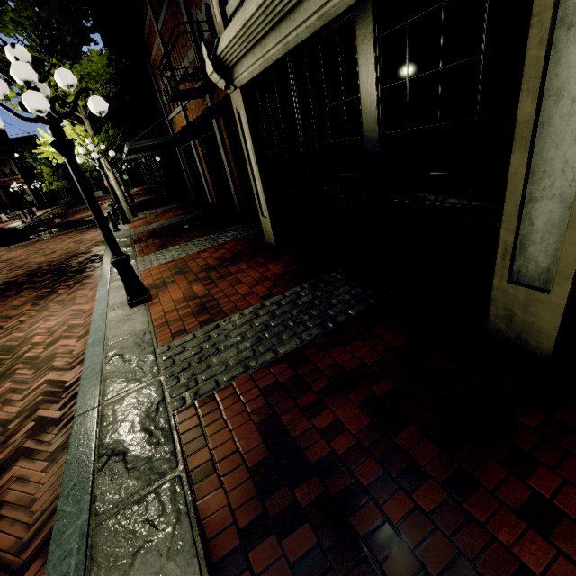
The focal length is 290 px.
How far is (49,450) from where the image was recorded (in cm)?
279

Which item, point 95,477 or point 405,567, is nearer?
point 405,567

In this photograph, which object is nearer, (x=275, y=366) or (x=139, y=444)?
(x=139, y=444)

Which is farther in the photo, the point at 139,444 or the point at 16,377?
the point at 16,377

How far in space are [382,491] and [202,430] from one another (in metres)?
1.50

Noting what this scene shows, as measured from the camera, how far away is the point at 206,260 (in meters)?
6.57

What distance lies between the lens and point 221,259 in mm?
6406

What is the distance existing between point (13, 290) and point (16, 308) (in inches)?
76.8

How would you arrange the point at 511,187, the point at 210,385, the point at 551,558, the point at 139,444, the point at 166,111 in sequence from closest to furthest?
the point at 551,558
the point at 511,187
the point at 139,444
the point at 210,385
the point at 166,111

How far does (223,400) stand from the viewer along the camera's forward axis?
9.04 feet

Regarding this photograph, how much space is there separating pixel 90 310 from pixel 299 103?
5288 mm

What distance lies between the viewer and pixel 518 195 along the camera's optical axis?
2139 millimetres

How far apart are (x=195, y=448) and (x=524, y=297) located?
2975 mm

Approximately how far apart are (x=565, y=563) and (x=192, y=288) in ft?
17.0

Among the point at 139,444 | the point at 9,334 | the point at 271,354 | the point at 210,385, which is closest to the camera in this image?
the point at 139,444

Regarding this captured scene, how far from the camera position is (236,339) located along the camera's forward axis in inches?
140

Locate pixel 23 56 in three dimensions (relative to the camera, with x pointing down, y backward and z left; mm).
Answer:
(-2854, -3547, 3253)

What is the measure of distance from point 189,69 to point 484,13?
620cm

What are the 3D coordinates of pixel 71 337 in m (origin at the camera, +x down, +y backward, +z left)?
(0.83, -4.77, 3.59)

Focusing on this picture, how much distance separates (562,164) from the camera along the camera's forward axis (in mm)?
1913

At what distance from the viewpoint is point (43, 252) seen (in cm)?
1216

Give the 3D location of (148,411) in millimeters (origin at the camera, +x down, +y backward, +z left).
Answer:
(1195, -2781, 1343)

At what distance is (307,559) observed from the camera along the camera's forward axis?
1609mm
